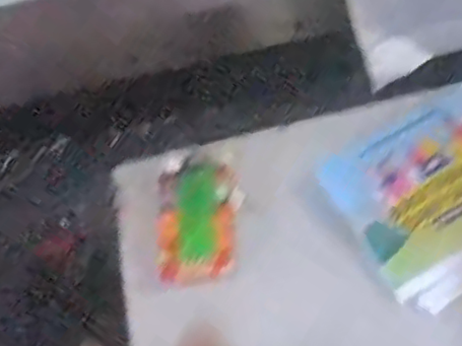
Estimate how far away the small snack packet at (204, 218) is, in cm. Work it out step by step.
Edge pixels: (198, 150), (190, 284)
True span ≈ 9.8 cm
Span in pixels = sqrt((198 - 190)^2 + (284 - 150)^2) = 134 px
Focal length ≈ 650 px
Depth = focal length * true span / span in pixels = 650 * 9.8 / 134 = 47.5 cm
